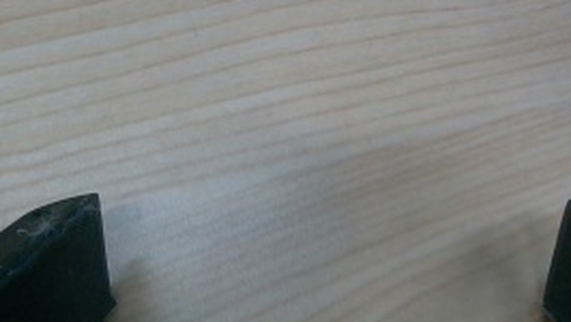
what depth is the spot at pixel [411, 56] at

Approx. 13.1 centimetres

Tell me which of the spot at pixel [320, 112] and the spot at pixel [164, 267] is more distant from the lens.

The spot at pixel [320, 112]

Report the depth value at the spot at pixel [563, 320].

Approx. 8.5 centimetres

